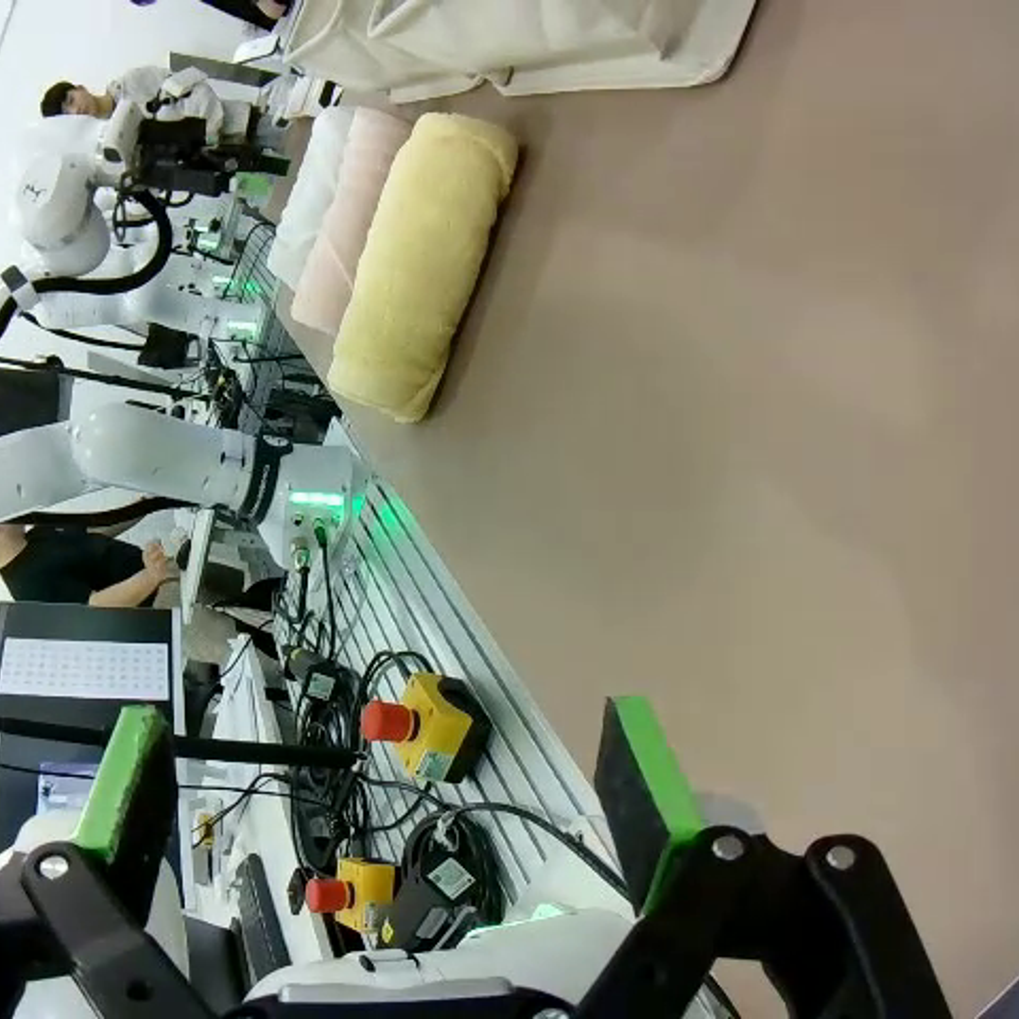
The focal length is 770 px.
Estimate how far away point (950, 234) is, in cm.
19.7
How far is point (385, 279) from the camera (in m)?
0.500
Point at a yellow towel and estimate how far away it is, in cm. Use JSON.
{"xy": [453, 168], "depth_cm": 46.4}
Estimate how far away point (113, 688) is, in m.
1.274
